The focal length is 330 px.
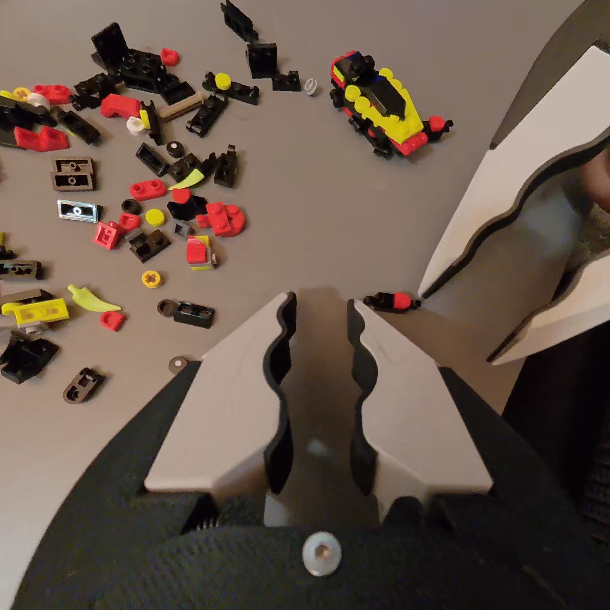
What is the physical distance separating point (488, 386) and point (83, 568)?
6.70 inches

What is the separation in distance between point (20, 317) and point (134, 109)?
0.111m

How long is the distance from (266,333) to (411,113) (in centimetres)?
14.9

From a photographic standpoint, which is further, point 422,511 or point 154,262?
point 154,262

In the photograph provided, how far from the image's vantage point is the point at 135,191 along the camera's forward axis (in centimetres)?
16.5

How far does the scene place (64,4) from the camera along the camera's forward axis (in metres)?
0.196

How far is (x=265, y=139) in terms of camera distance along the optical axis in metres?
0.188

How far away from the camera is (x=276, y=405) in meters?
0.080

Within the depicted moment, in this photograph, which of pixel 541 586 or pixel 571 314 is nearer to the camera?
pixel 541 586

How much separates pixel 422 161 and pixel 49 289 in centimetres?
20.2

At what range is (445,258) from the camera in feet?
0.458

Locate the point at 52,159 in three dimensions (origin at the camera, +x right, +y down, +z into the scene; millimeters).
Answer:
(-114, -65, 165)

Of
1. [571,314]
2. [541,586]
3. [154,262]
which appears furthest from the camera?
[154,262]

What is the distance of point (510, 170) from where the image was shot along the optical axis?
12.5cm

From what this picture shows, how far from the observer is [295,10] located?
0.712 ft

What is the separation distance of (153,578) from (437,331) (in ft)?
0.503

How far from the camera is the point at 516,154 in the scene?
0.124m

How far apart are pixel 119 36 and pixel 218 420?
0.662 ft

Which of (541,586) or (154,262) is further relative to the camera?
(154,262)

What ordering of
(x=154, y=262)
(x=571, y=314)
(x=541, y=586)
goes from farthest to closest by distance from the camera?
(x=154, y=262), (x=571, y=314), (x=541, y=586)

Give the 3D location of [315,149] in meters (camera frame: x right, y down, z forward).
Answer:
(0.007, -0.085, 0.190)

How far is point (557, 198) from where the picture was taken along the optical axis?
0.657 feet

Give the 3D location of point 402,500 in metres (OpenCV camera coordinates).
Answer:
(0.018, 0.036, 0.056)
